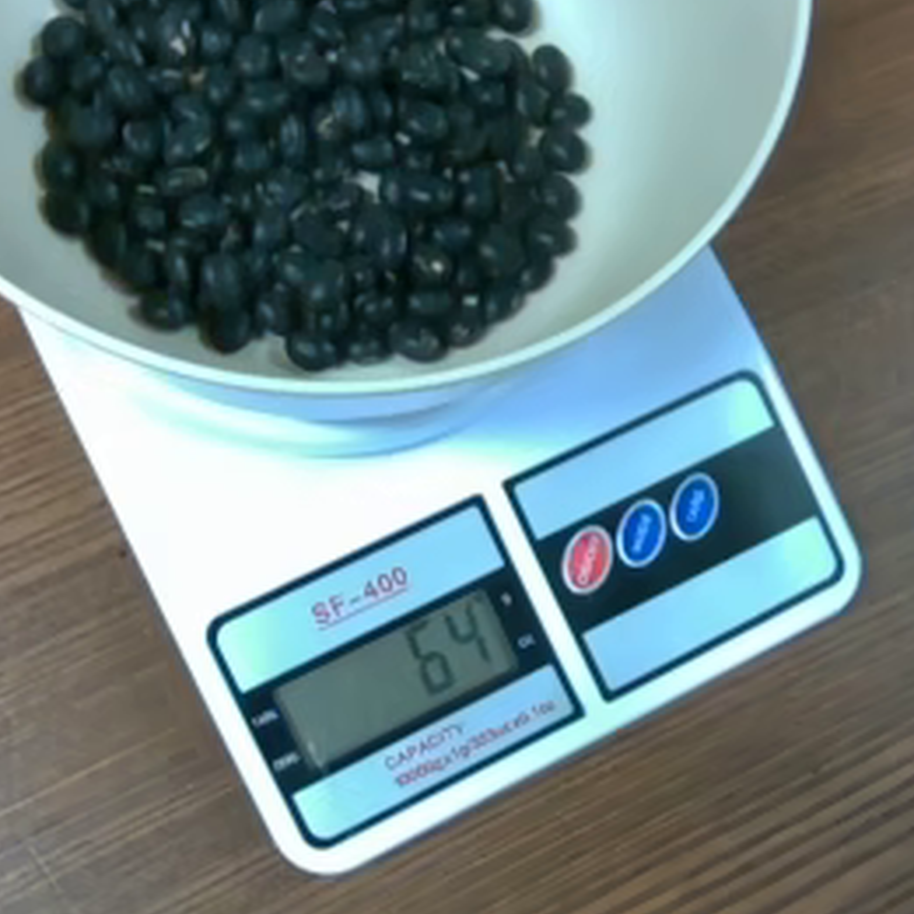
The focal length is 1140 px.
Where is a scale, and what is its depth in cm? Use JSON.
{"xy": [446, 597], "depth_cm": 25.4}
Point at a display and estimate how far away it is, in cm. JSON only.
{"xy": [421, 663], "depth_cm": 25.2}
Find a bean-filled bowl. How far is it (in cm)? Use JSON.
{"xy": [358, 204], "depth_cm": 23.8}
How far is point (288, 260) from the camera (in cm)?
23.3
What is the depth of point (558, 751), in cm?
25.8
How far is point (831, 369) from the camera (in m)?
0.299
